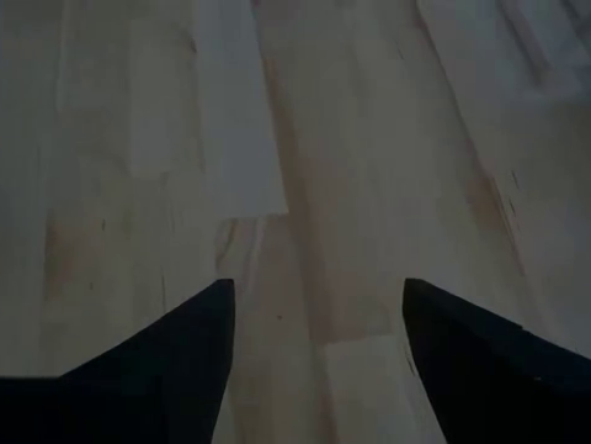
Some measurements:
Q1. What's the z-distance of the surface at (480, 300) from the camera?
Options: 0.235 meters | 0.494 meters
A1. 0.235 meters

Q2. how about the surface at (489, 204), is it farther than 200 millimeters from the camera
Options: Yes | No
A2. Yes

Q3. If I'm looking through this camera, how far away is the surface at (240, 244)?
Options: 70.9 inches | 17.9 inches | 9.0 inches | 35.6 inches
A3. 9.0 inches

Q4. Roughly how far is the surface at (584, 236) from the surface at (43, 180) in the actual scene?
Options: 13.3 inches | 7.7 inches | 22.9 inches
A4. 13.3 inches

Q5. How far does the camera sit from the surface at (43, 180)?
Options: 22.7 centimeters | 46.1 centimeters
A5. 22.7 centimeters

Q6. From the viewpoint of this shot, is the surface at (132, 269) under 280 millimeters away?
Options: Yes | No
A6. Yes

